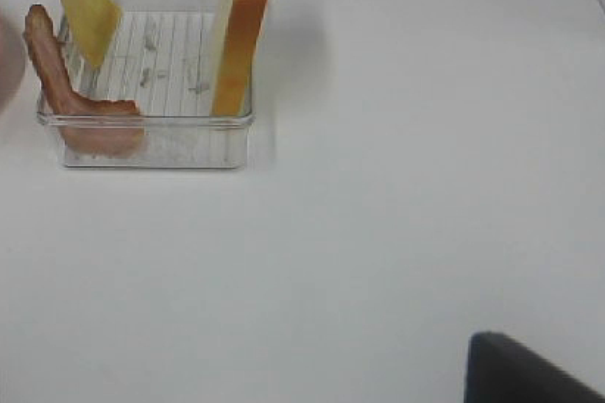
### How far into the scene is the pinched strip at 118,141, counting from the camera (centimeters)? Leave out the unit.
46.2

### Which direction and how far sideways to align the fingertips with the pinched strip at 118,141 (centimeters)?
left: 5.7

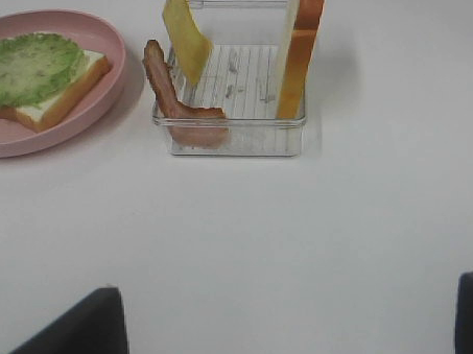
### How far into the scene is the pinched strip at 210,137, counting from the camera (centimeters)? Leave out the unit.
46.2

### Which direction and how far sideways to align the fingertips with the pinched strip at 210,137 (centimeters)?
left: 5.7

